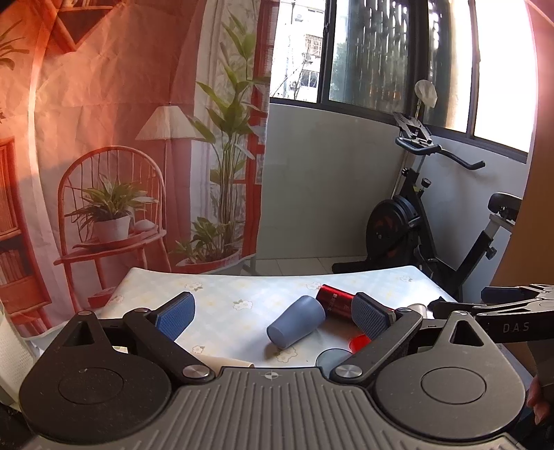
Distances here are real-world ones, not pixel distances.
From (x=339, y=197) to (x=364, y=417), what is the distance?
1690 millimetres

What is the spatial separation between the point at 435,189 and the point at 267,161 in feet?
3.510

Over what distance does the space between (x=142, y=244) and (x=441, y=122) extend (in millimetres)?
1917

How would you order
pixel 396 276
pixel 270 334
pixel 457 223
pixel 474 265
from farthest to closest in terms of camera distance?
pixel 457 223, pixel 474 265, pixel 396 276, pixel 270 334

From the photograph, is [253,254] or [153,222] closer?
[153,222]

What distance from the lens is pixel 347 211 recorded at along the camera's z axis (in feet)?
5.630

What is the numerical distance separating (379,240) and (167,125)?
1348 mm

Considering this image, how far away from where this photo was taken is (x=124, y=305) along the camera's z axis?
1.623 ft

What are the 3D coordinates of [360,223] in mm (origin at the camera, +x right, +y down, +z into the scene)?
(625, -83, 1780)

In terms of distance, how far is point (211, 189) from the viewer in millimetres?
1046

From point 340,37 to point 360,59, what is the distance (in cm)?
22.5

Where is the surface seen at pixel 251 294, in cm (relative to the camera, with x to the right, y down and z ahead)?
(-5.1, 14.1, 60.4)

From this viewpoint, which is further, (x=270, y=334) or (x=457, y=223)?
(x=457, y=223)

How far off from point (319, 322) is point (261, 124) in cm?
92.3

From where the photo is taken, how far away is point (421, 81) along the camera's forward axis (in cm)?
135.4

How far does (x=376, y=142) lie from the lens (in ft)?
5.041

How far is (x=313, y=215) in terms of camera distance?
1.676m

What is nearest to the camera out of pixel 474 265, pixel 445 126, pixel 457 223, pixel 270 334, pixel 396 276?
pixel 270 334

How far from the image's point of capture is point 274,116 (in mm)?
1347

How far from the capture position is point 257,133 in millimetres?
1102

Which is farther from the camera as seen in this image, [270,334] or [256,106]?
[256,106]

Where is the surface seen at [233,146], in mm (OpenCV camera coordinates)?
(-167, -374, 1043)

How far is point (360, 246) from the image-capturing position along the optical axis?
1.865m
